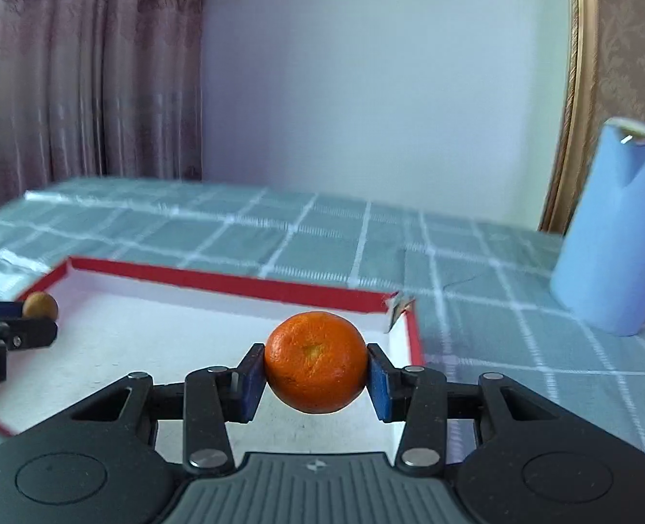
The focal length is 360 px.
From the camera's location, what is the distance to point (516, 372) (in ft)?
0.84

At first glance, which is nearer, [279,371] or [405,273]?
[279,371]

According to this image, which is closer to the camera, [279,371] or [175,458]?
[279,371]

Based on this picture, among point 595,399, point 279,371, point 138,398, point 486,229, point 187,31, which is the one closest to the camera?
point 138,398

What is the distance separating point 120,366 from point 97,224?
310mm

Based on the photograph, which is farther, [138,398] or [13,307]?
[13,307]

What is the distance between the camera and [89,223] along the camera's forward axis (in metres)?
0.45

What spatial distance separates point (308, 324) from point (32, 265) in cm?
39.7

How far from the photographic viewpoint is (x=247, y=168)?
1.28 m

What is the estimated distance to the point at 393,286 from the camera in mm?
368

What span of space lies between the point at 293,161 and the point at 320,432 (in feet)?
3.57

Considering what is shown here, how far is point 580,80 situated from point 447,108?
1.302 ft

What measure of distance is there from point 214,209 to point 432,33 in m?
0.81

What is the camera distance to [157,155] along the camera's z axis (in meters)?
1.18

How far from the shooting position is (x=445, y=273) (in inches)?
15.80

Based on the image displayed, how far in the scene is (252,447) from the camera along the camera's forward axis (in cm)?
18.7

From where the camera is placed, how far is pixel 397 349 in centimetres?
26.2

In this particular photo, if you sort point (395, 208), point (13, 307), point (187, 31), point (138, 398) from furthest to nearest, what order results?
point (187, 31)
point (395, 208)
point (13, 307)
point (138, 398)

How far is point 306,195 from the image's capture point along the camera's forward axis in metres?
0.62

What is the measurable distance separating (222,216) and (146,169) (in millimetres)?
866

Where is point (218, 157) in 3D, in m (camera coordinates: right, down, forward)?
(-0.398, -0.401, 1.311)

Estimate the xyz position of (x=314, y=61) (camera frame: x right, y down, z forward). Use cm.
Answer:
(-2.2, -63.7, 102.2)

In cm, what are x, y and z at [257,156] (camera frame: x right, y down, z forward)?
(-23.0, -37.7, 123.9)
